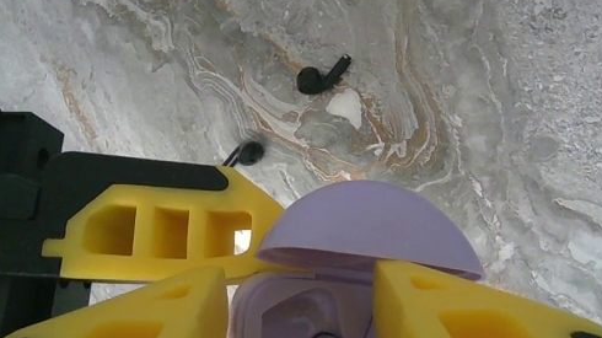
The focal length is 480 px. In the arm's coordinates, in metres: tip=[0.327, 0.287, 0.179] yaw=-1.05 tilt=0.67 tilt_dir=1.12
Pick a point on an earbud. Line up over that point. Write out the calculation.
Earbud: at (310, 80)
Spot straight below the gripper: (309, 277)
Error right in the image ≈ -0.061 m
Error up in the image ≈ 0.060 m
Image right, in the arm's axes = (cos(yaw), sin(yaw)) = (cos(-1.05), sin(-1.05)) = (0.498, -0.867)
Image up, in the arm's axes = (-sin(yaw), cos(yaw)) = (0.867, 0.498)
Move = error right × image right + error up × image up = -0.061 × (0.498, -0.867) + 0.060 × (0.867, 0.498) = (0.022, 0.083) m
New position = tip + move = (0.327, 0.287) + (0.022, 0.083) = (0.349, 0.370) m
Distance to move = √(0.022² + 0.083²) = 0.086 m
Lined up to begin with (within 0.02 m)? 0.086 ≥ 0.02, so no
